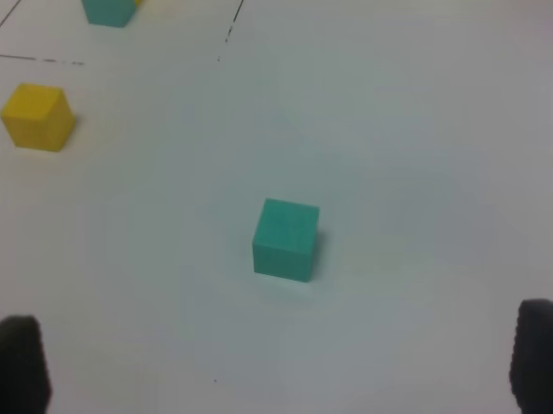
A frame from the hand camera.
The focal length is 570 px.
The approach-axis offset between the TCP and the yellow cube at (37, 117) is 0.37 metres.
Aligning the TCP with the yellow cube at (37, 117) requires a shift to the left.
